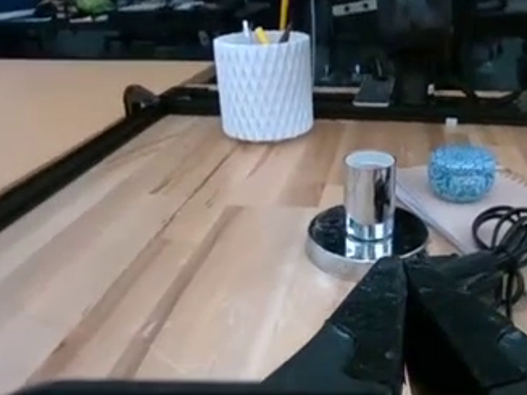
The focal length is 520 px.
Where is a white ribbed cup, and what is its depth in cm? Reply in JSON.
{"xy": [265, 76], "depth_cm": 61.1}
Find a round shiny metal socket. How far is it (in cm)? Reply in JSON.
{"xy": [340, 253], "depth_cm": 39.3}
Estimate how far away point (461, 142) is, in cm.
65.2
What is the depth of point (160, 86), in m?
0.957
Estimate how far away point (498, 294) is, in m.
0.349
